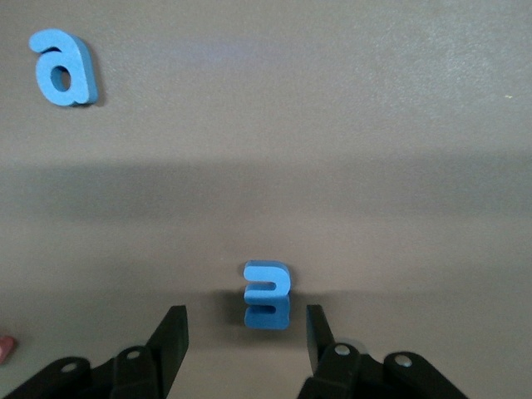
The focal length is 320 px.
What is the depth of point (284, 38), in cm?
14.7
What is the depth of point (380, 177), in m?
0.16
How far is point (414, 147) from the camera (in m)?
0.15
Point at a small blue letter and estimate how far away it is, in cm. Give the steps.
Pixel: (63, 50)
Endpoints: (36, 73), (90, 61)
Apparent span = sqrt((90 - 36)**2 + (73 - 61)**2) = 55 px
True span ~ 2.6 cm
Depth = focal length * true span / apparent span = 320 * 2.6 / 55 = 15.1 cm
